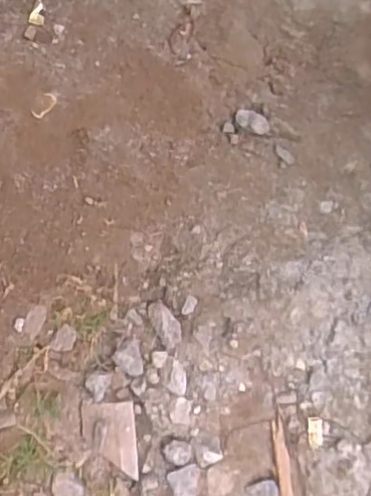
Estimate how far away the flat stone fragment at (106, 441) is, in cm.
46.2
